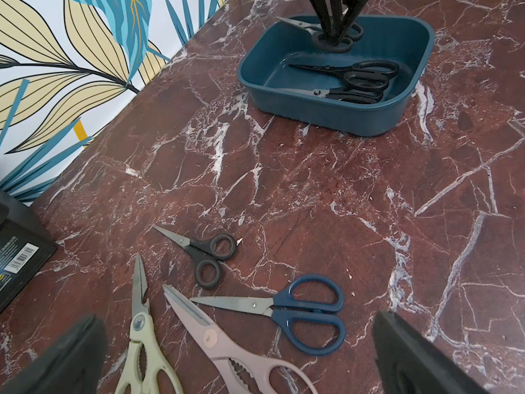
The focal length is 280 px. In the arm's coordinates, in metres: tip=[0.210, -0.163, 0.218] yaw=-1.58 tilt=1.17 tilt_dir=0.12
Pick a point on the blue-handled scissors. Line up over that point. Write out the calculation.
Blue-handled scissors: pixel (285, 309)
Spot straight below the gripper: (311, 375)
Gap right in the image ≈ -0.018 m
Gap up in the image ≈ 0.053 m
Image right, in the arm's axes = (cos(yaw), sin(yaw)) = (cos(-1.58), sin(-1.58)) = (-0.009, -1.000)
Image up, in the arm's axes = (-sin(yaw), cos(yaw)) = (1.000, -0.009)
Move = gap right × image right + gap up × image up = -0.018 × (-0.009, -1.000) + 0.053 × (1.000, -0.009) = (0.053, 0.018) m
New position = tip + move = (0.210, -0.163) + (0.053, 0.018) = (0.263, -0.145) m
Length of the move = √(0.053² + 0.018²) = 0.056 m
Already lined up (within 0.02 m)? 0.056 ≥ 0.02, so no
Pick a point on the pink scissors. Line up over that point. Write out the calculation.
Pink scissors: pixel (215, 342)
Spot straight below the gripper: (311, 375)
Gap right in the image ≈ -0.092 m
Gap up in the image ≈ 0.028 m
Image right, in the arm's axes = (cos(yaw), sin(yaw)) = (cos(-1.58), sin(-1.58)) = (-0.009, -1.000)
Image up, in the arm's axes = (-sin(yaw), cos(yaw)) = (1.000, -0.009)
Move = gap right × image right + gap up × image up = -0.092 × (-0.009, -1.000) + 0.028 × (1.000, -0.009) = (0.029, 0.092) m
New position = tip + move = (0.210, -0.163) + (0.029, 0.092) = (0.239, -0.071) m
Length of the move = √(0.029² + 0.092²) = 0.096 m
Already lined up (within 0.02 m)? 0.096 ≥ 0.02, so no
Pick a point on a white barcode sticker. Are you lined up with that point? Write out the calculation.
White barcode sticker: pixel (28, 250)
Spot straight below the gripper: (311, 375)
Gap right in the image ≈ -0.374 m
Gap up in the image ≈ 0.146 m
Image right, in the arm's axes = (cos(yaw), sin(yaw)) = (cos(-1.58), sin(-1.58)) = (-0.009, -1.000)
Image up, in the arm's axes = (-sin(yaw), cos(yaw)) = (1.000, -0.009)
Move = gap right × image right + gap up × image up = -0.374 × (-0.009, -1.000) + 0.146 × (1.000, -0.009) = (0.149, 0.373) m
New position = tip + move = (0.210, -0.163) + (0.149, 0.373) = (0.359, 0.210) m
Length of the move = √(0.149² + 0.373²) = 0.402 m
Lined up (within 0.02 m)? 0.402 ≥ 0.02, so no
